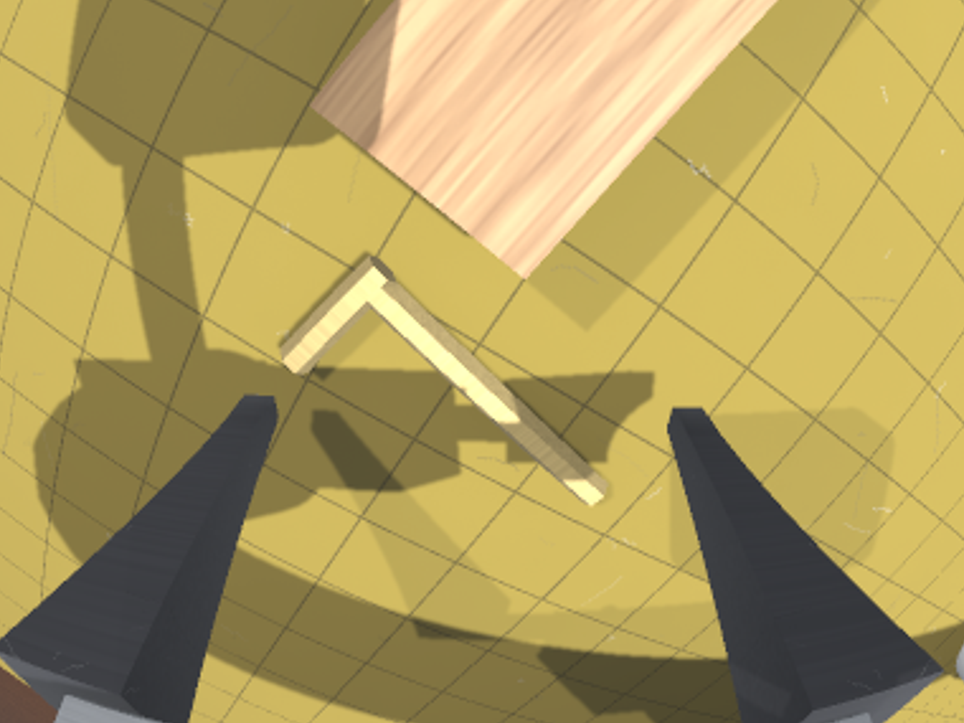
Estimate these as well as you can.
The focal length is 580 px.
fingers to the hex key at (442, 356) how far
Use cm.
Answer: 1.4
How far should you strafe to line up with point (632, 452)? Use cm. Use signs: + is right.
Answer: 3.9
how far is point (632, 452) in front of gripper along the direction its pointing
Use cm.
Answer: 1.1
